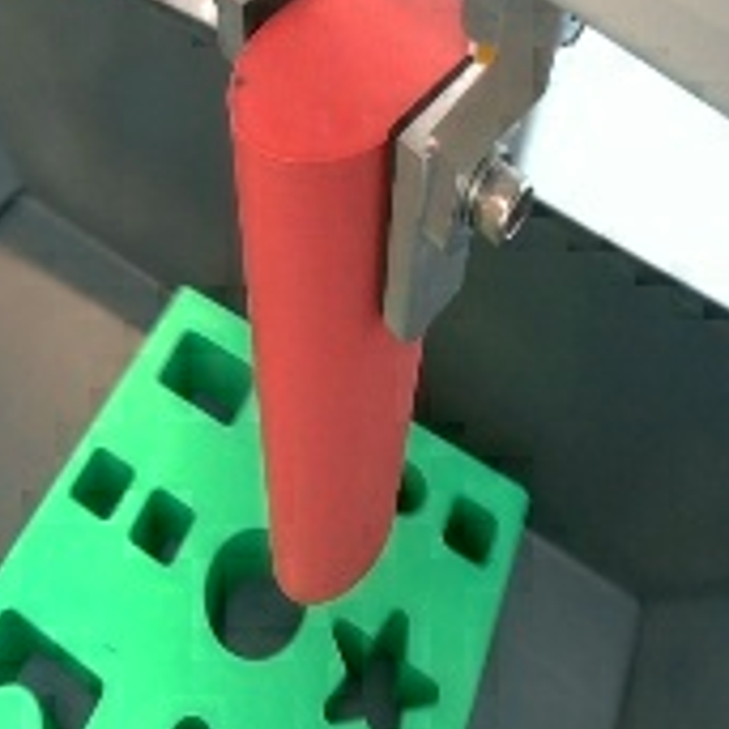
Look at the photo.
Q1. Work out how far the point at x=138, y=500 is from the point at x=603, y=722. (Unit: mm) Tell me briefly.
A1. Estimated: 270 mm.

Q2. Guess how far the point at x=138, y=500 is from the lens. (Unit: mm) Tell me briefly.
A2. 346 mm.

Q3. Work out which of the point at x=641, y=309 and the point at x=236, y=343 is closer to the camera. Answer in a sentence.
A3. That's the point at x=641, y=309.

Q4. Is the point at x=603, y=722 further back in the scene than the point at x=483, y=130? Write 1 for yes and 0 for no.
A4. 1

